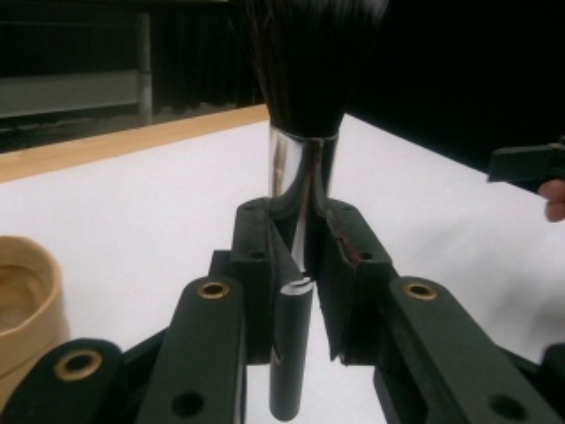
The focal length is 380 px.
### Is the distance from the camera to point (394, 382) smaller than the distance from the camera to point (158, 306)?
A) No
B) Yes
B

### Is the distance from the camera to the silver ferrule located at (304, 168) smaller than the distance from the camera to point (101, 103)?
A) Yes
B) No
A

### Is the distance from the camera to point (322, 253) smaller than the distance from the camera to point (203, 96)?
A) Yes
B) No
A

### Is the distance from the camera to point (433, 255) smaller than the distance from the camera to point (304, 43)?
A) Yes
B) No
B

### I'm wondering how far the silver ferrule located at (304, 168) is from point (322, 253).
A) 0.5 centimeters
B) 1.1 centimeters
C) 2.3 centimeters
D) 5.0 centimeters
C

